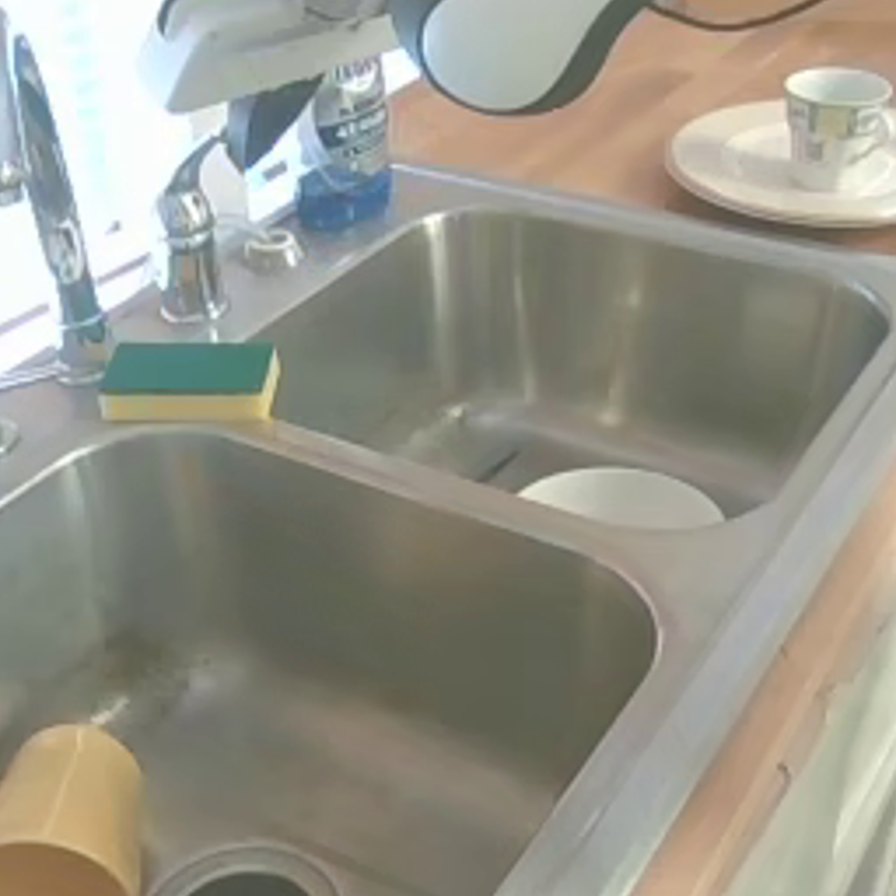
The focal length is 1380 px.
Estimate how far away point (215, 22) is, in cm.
70.1
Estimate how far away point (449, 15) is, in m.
0.603
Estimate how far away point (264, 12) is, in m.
0.718
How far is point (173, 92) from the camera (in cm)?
73.3
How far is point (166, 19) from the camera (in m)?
0.700
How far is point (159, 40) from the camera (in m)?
0.720
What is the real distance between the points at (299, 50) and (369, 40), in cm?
5.4
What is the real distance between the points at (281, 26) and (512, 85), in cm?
18.5
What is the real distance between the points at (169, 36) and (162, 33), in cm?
0.6
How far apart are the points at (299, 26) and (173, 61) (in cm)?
7.8
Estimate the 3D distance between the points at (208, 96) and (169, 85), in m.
0.032
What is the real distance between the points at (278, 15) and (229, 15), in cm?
3.3
